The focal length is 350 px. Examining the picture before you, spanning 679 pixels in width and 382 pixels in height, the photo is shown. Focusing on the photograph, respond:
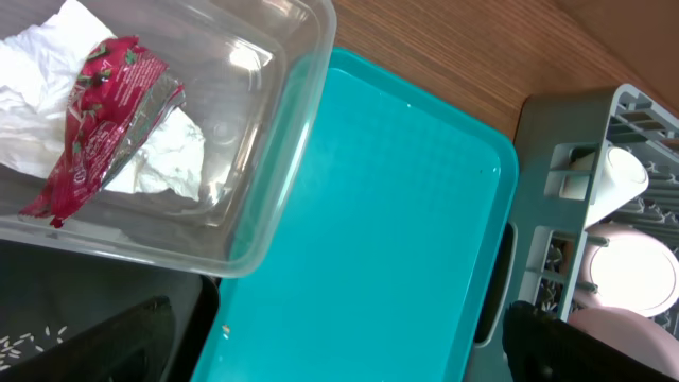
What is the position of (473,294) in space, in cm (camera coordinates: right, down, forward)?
(16.1, 12.4, 41.8)

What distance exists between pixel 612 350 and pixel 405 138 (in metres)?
0.315

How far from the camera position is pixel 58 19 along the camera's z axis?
22.5 centimetres

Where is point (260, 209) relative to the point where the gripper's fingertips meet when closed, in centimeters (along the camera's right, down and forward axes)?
(-5.2, -2.2, 13.2)

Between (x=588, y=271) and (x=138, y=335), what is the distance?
46.2 centimetres

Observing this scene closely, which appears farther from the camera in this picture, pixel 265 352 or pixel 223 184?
pixel 265 352

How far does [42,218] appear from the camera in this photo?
17.2 centimetres

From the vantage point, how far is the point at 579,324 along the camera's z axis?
1.271 feet

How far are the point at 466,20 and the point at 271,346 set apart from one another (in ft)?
1.338

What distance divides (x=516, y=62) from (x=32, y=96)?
47.8cm

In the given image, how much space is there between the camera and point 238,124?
298 millimetres

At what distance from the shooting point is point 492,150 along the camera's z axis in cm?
41.6

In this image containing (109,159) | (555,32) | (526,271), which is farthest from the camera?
(555,32)

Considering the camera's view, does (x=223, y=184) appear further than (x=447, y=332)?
No

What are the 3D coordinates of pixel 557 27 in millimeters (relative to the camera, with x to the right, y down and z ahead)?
(289, -221, 456)

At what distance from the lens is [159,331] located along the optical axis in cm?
8.7

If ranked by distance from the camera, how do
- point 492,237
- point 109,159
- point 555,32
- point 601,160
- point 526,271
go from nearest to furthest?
point 109,159, point 601,160, point 526,271, point 492,237, point 555,32

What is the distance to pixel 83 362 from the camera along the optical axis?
6.2 centimetres

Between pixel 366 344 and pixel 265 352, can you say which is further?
pixel 366 344

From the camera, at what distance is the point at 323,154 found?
332 mm

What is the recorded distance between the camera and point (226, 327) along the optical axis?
305 mm

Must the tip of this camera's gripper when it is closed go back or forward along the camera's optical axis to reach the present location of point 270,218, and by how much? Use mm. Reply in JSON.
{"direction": "forward", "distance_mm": 117}

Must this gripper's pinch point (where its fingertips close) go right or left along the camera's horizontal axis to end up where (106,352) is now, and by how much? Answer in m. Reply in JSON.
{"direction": "left", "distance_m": 0.046}

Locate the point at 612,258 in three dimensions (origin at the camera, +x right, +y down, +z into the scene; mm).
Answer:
(314, 76, 394)

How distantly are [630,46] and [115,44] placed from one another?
63.3 centimetres

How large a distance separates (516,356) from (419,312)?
32.1 centimetres

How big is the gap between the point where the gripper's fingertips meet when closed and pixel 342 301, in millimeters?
268
